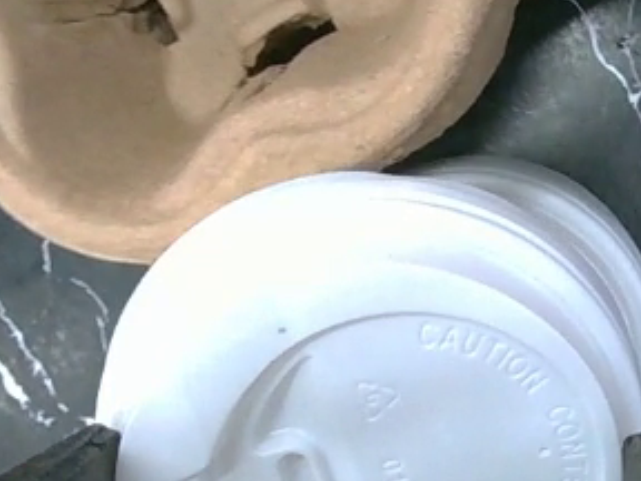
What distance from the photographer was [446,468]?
141 mm

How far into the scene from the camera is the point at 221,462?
0.14 m

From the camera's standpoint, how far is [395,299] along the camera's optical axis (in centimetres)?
13.2

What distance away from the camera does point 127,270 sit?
27.2cm

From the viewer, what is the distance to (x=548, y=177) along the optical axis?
22.7cm

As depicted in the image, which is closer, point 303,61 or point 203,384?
point 203,384

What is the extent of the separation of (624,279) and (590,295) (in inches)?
2.81

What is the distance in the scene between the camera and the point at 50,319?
0.28m

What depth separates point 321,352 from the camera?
136mm

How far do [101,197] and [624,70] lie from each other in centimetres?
12.4

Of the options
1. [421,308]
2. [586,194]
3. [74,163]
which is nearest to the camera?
[421,308]

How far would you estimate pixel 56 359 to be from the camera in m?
0.28

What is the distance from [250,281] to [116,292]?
14.8cm

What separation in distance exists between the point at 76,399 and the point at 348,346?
169mm

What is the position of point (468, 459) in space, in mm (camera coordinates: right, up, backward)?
(22, -33, -140)

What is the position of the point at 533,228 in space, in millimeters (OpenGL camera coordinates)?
(31, 2, -139)

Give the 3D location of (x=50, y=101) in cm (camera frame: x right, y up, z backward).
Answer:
(-5.0, 2.5, -19.0)

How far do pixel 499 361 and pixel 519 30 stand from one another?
121 millimetres

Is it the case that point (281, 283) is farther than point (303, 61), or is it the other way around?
point (303, 61)

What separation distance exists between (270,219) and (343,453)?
0.04 metres

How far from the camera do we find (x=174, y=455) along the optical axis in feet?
0.46

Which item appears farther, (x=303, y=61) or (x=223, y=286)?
(x=303, y=61)

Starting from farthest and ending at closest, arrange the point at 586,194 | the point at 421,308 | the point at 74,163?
the point at 586,194
the point at 74,163
the point at 421,308
